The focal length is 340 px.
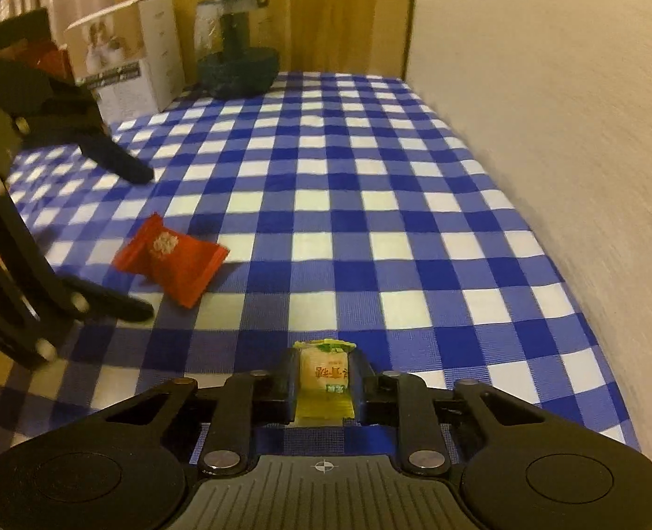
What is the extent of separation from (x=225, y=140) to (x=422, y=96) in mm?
325

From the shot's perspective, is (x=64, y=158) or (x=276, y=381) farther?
(x=64, y=158)

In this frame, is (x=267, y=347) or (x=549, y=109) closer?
(x=267, y=347)

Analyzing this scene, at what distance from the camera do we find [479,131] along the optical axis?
343mm

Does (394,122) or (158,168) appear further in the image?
(394,122)

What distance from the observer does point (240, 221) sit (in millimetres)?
261

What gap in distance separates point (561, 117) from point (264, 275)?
25.3cm

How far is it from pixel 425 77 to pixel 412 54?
0.087 meters

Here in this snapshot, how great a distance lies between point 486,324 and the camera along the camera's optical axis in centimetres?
19.5

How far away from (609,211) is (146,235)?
30.4cm

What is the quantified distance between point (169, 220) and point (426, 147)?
27.1 centimetres

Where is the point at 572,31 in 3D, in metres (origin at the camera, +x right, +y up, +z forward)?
(0.183, 0.175, 0.166)

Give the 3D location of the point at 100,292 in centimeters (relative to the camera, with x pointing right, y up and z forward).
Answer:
(-11.0, -1.3, 14.5)

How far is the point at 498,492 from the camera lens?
0.044 meters

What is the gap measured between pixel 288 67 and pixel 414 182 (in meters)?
0.391

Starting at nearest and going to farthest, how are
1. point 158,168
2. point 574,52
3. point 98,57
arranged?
1. point 574,52
2. point 158,168
3. point 98,57

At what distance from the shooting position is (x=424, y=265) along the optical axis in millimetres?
229

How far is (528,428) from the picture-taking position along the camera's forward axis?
0.060 meters

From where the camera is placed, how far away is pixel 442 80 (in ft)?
1.374

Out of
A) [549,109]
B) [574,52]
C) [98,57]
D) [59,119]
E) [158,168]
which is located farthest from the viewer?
[98,57]

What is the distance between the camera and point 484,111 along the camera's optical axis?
327 millimetres

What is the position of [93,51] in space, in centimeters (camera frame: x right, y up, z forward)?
(-33.2, 31.0, 34.8)

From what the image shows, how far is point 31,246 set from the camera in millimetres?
104
